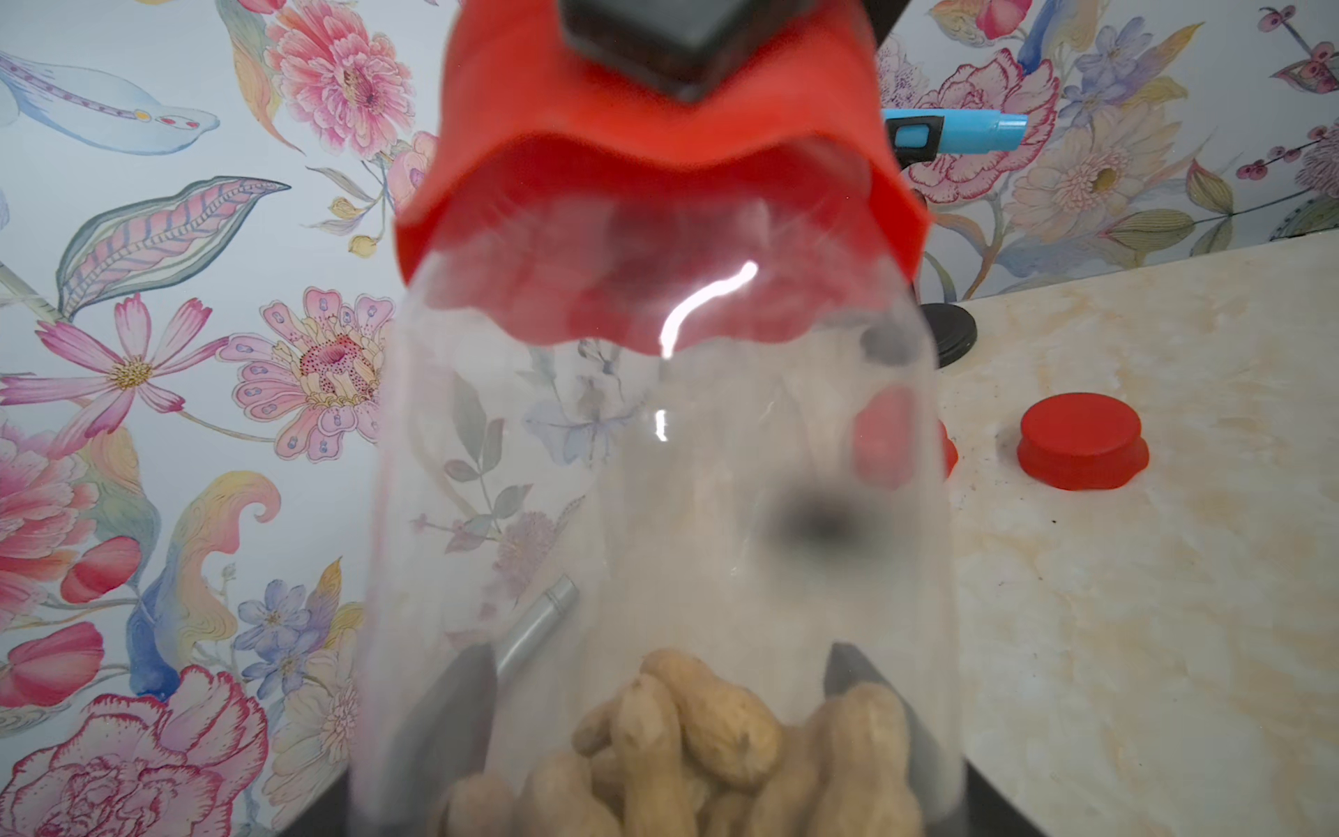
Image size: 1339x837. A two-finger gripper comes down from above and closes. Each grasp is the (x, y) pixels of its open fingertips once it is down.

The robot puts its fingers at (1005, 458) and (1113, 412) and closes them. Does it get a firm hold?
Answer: Yes

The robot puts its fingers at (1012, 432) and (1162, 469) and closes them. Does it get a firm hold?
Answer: Yes

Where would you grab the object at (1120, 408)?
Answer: [[1005, 447], [1167, 451]]

